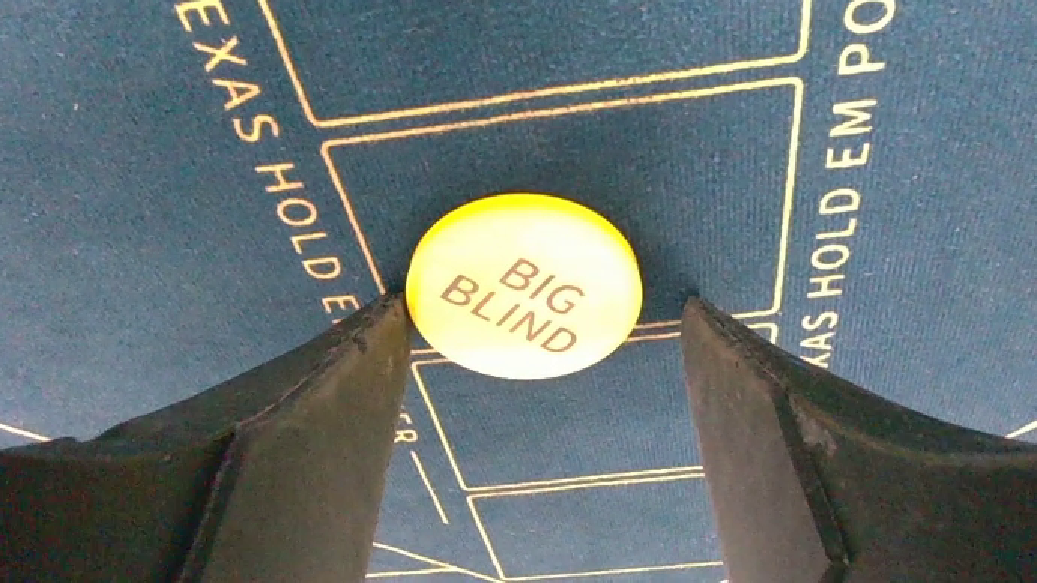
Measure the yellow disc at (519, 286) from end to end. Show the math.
Real span ≈ 4.8 cm
Opposite edges: (406, 286), (640, 286)
Apparent span = 640 − 406 = 234 px
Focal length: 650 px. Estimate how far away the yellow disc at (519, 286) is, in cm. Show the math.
Depth = focal length × real span ÷ apparent span = 650 × 4.8 ÷ 234 = 13.3 cm
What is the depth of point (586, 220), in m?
0.128
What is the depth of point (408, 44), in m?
0.109
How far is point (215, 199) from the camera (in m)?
0.129
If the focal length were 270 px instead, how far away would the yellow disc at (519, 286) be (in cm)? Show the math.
Depth = focal length × real span ÷ apparent span = 270 × 4.8 ÷ 234 = 5.5 cm
